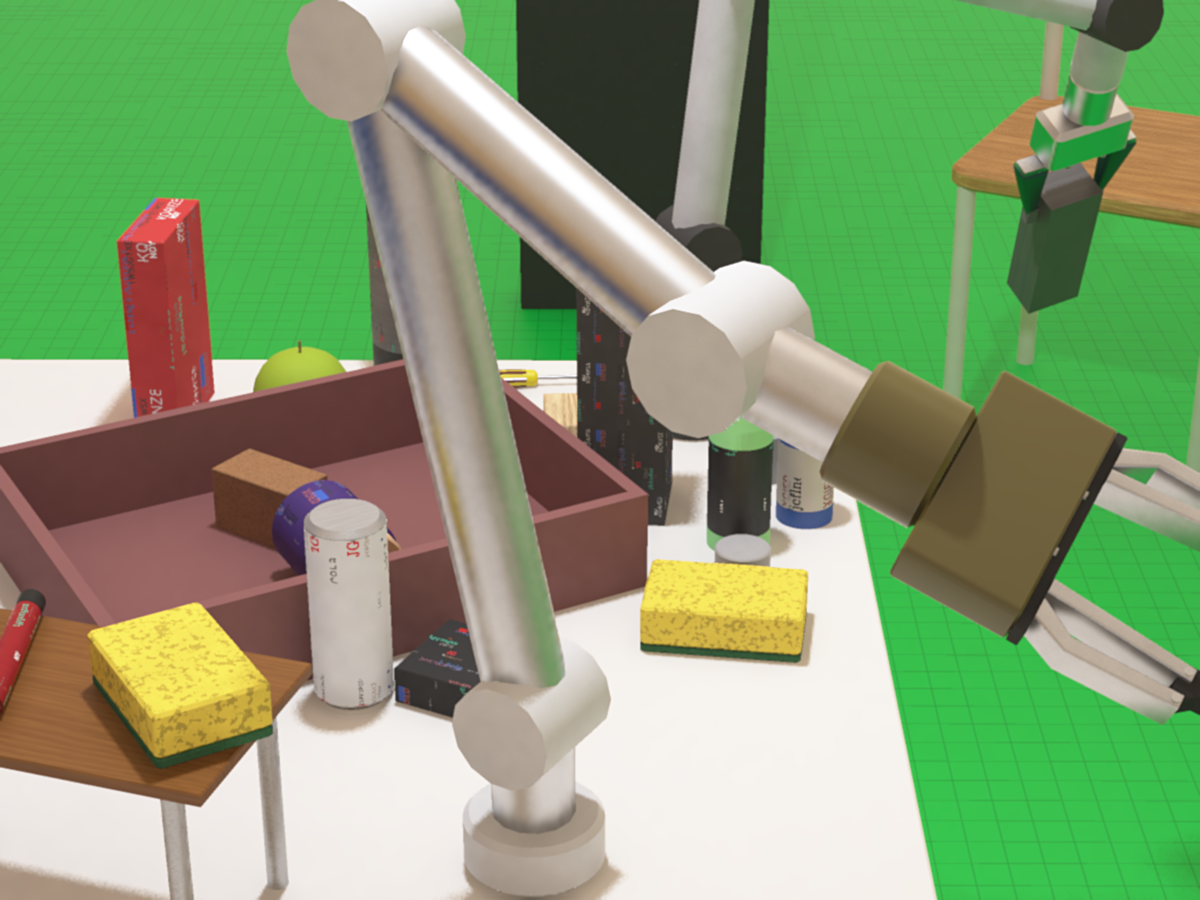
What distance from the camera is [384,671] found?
1535mm

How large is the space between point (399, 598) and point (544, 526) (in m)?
0.115

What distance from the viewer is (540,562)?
131.2 cm

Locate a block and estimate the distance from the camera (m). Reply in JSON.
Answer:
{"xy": [1055, 240], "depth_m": 2.000}

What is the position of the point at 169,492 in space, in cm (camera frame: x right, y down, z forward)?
(-33.3, 3.3, 179.7)

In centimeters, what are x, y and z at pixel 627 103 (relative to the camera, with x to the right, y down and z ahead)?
(4.7, -58.7, 393.7)

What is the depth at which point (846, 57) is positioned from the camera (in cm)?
548.8

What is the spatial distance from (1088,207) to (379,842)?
0.912m

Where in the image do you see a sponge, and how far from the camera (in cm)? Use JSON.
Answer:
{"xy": [180, 685], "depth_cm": 122.5}

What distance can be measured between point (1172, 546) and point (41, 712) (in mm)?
2345

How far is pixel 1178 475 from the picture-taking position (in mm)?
1098

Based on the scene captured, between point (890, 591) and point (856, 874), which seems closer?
point (856, 874)

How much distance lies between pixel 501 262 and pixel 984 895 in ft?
6.594

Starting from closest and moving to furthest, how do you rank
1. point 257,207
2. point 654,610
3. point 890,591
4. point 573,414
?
point 654,610
point 573,414
point 890,591
point 257,207

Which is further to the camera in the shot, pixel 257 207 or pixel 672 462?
pixel 257 207

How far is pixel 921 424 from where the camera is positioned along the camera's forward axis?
1073 millimetres

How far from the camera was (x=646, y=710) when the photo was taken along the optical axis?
1.538 meters

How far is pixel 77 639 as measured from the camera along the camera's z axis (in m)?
1.332

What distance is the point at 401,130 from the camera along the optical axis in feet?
3.974
